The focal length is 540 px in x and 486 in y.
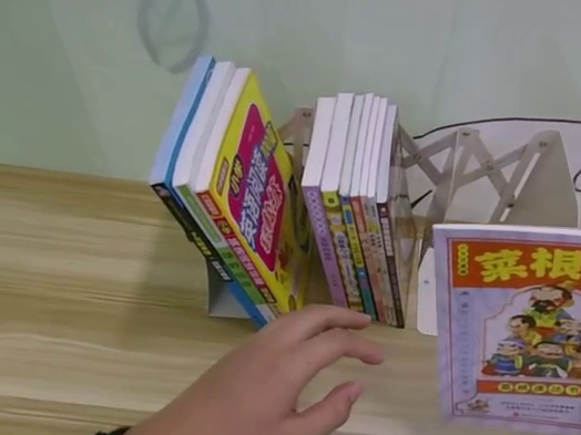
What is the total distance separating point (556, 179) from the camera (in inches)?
19.62

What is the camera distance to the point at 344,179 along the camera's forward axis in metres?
0.417

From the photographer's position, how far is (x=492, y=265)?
0.325 meters

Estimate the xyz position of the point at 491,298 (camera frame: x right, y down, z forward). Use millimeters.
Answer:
(133, 59, 341)

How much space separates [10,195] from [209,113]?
34.2 cm

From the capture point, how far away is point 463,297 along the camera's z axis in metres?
0.346

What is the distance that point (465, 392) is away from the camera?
39.8 cm

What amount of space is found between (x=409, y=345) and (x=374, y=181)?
8.99 inches

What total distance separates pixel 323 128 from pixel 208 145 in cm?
10.3

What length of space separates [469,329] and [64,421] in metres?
0.344

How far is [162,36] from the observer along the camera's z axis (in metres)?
0.533

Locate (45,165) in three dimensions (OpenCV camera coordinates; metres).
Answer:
(-0.278, -0.064, 0.672)

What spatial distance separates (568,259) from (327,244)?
0.678ft

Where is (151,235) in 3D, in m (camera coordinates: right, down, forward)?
(-0.152, 0.023, 0.627)

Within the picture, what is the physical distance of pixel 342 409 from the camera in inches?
13.03

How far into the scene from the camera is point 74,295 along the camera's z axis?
1.868 feet

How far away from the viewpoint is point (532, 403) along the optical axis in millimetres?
388
